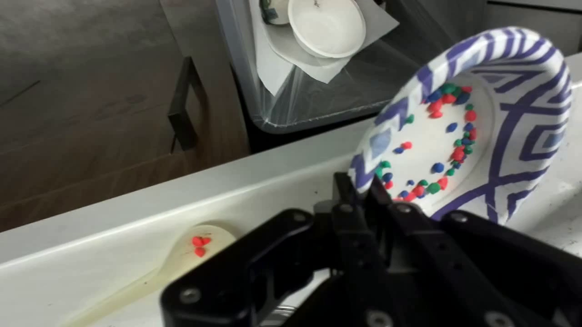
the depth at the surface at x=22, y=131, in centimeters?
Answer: Somewhere near 46.1 cm.
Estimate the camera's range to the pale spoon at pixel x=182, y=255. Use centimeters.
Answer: Maybe 21.4 cm.
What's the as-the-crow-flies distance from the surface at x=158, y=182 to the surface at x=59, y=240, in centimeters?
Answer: Close to 7.2 cm.
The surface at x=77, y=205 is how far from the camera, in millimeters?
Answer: Estimated at 254 mm.
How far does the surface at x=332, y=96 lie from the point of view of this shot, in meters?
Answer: Roughly 0.571 m from the viewpoint.
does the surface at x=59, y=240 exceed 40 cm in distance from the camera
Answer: No
